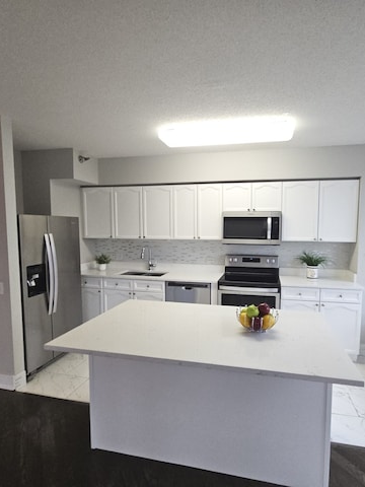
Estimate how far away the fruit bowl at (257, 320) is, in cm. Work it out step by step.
Edges: (236, 318), (278, 318)
True size ~ 26.3 cm
Size in the image = 278 - 236 = 42 px
Focal length ~ 270 px
Depth = focal length * true size / size in the image = 270 * 26.3 / 42 = 169.1 cm
